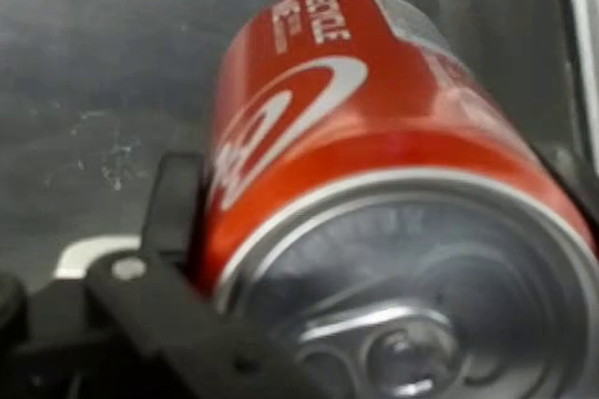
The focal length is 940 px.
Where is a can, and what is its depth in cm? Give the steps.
Pixel: (396, 245)
Endpoints: (208, 186), (573, 205)
Size in pixels = √((573 - 208)² + (205 - 186)²) = 365 px
Actual size ≈ 5.4 cm
Distance = focal length × actual size / size in pixels = 940 × 5.4 / 365 = 13.9 cm
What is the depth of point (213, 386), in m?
0.091
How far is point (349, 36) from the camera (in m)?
0.172
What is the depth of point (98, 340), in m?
0.116
